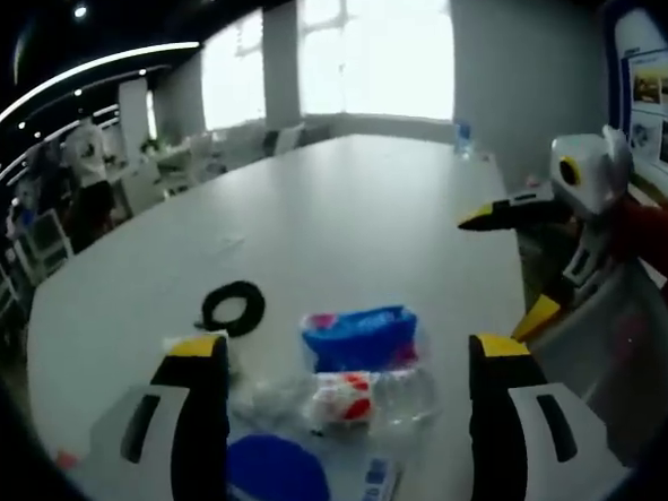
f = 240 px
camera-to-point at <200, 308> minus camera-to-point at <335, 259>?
-9.6 cm

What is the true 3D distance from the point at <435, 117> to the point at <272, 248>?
209.1 cm

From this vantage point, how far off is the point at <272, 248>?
48.5 cm

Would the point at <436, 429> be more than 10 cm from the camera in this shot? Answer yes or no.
Yes

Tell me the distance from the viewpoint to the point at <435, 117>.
181.8 cm

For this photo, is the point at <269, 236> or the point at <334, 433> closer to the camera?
The point at <334, 433>

